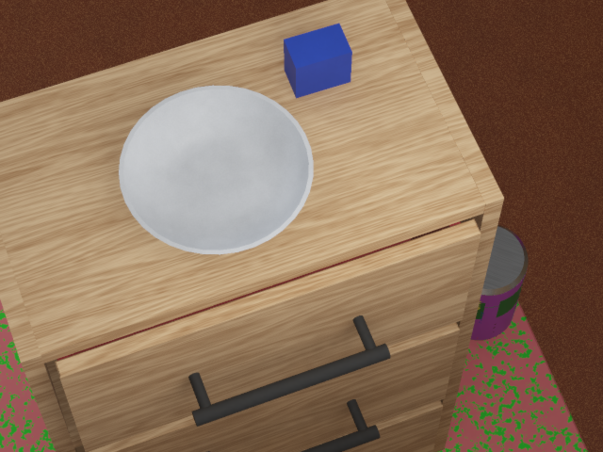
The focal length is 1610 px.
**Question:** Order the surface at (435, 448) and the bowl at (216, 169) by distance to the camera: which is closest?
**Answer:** The bowl at (216, 169) sits closer.

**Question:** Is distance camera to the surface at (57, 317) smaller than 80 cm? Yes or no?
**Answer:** No.

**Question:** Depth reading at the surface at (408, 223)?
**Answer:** It's 105.4 cm away.

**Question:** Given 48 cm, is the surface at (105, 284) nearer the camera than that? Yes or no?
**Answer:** No.

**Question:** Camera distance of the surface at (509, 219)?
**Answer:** It's roughly 232.9 cm from the lens.

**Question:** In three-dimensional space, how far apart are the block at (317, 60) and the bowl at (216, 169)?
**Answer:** Estimated: 9.9 cm.

